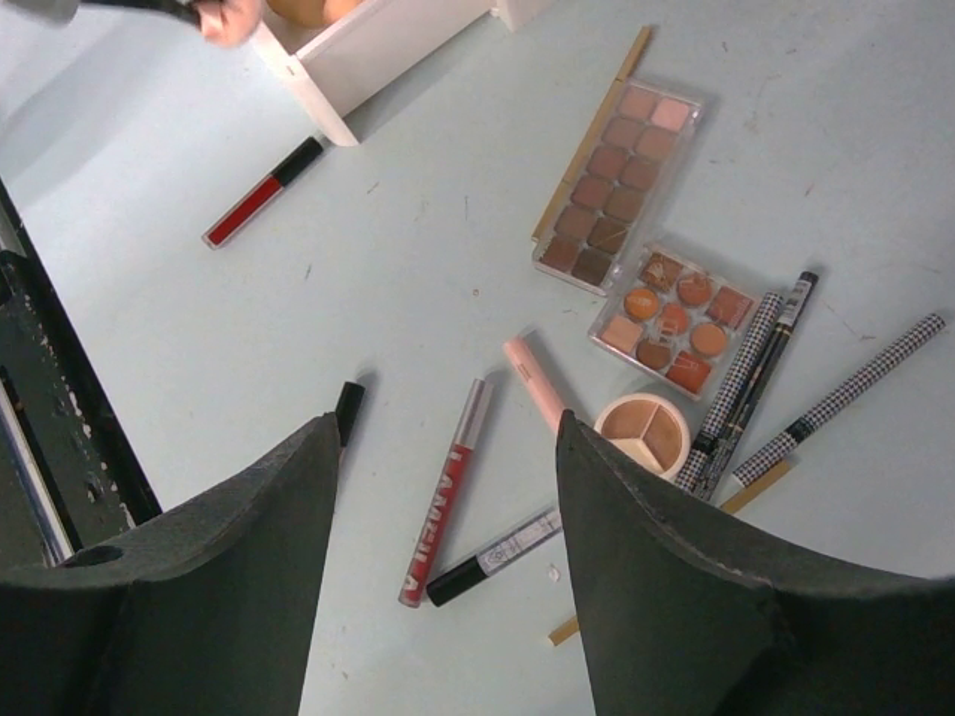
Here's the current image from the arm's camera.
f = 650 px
If a tape measure were stretched from the red gloss tube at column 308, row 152 to the square palette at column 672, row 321, which way would it unroll in the image, right or left? right
To bring the square palette and the gripper together by moving only the square palette, which way should it go in the camera view: right or left? left
Facing the same way as the lens, would the red gloss tube be off to your right or left? left
